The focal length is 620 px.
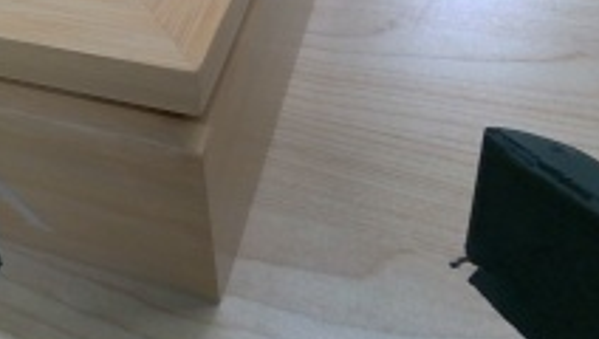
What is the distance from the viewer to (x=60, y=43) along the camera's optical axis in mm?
110

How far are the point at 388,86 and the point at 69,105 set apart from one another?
0.434ft

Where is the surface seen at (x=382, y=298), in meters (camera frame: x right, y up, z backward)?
(0.022, -0.036, -0.183)

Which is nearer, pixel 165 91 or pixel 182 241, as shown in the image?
pixel 165 91

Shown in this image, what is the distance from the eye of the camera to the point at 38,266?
0.588ft

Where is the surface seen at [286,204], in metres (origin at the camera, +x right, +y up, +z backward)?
(-0.005, -0.011, -0.197)

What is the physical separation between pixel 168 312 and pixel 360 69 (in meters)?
0.112

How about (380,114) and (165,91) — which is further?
(380,114)

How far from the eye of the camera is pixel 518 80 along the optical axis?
0.230m

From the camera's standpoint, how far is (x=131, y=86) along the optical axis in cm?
11.2

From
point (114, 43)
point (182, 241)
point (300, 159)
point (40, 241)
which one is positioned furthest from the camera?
point (300, 159)

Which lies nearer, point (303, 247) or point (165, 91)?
point (165, 91)

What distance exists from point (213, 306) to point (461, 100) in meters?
0.112

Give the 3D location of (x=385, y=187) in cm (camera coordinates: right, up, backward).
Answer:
(2.6, -0.5, -20.3)

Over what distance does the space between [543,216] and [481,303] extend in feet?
0.341

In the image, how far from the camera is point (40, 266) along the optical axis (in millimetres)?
179

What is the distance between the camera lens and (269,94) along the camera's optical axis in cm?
18.7

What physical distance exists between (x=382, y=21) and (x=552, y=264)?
17.3 centimetres

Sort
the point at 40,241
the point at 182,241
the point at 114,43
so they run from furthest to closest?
the point at 40,241 > the point at 182,241 > the point at 114,43

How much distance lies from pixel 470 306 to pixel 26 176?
125 millimetres

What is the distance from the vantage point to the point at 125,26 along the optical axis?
0.372 feet

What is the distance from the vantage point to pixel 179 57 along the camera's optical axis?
0.109 m

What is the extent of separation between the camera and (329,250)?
0.190 m
